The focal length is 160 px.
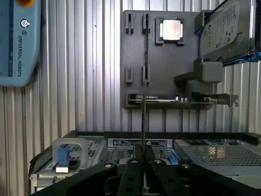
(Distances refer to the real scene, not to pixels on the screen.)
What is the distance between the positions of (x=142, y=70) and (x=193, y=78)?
4.78 inches

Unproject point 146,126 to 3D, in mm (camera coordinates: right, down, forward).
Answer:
(38, 60, 371)

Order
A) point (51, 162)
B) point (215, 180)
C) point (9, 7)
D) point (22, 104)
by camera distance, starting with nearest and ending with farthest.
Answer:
point (215, 180)
point (51, 162)
point (9, 7)
point (22, 104)

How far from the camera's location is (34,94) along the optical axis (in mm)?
356

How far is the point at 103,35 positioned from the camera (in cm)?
35.6

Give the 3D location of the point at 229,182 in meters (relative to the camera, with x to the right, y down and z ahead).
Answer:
(0.051, 0.042, 0.081)

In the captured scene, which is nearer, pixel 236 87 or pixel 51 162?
pixel 51 162

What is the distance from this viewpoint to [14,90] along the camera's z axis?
356mm

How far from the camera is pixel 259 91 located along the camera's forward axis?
37.7cm

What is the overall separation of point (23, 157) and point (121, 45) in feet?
1.10

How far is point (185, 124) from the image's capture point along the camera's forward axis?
14.72 inches

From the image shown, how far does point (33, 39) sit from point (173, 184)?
1.142 feet

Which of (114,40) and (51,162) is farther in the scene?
(114,40)

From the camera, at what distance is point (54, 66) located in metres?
0.35

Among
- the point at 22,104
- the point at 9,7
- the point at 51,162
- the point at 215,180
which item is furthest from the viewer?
the point at 22,104

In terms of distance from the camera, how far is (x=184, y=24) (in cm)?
34.4

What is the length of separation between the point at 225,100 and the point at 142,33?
215 mm

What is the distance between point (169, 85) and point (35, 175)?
287 millimetres

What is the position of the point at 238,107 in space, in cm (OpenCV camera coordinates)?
(25.6, 1.7, 37.7)

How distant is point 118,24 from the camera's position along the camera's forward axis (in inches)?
13.91

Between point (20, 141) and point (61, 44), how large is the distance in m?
0.24

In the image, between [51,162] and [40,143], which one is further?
[40,143]

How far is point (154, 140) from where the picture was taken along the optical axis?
13.90 inches
